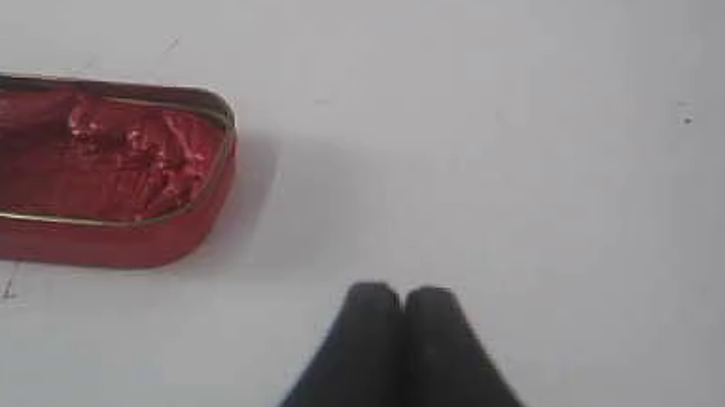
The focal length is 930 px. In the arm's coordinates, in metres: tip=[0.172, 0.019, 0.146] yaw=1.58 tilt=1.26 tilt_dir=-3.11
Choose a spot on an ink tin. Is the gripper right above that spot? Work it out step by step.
Ink tin: pixel (48, 167)
Spot straight below the gripper: below the image
Error right in the image ≈ -0.139 m
Error up in the image ≈ 0.192 m
Image right, in the arm's axes = (cos(yaw), sin(yaw)) = (cos(1.58), sin(1.58)) = (-0.009, 1.000)
Image up, in the arm's axes = (-sin(yaw), cos(yaw)) = (-1.000, -0.009)
Move = error right × image right + error up × image up = -0.139 × (-0.009, 1.000) + 0.192 × (-1.000, -0.009) = (-0.191, -0.141) m
Goal = tip + move = (0.172, 0.019) + (-0.191, -0.141) = (-0.019, -0.122) m
Length of the move = √((-0.191)² + (-0.141)²) = 0.237 m
Lined up (within 0.02 m)? 0.237 ≥ 0.02, so no
